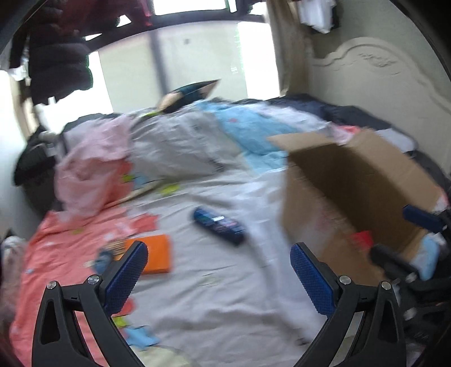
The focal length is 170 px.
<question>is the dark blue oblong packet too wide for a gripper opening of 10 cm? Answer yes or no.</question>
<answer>no</answer>
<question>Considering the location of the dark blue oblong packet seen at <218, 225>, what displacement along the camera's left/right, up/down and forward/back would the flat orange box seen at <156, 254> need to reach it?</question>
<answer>right by 12.1 cm / up by 5.3 cm / forward by 3.6 cm</answer>
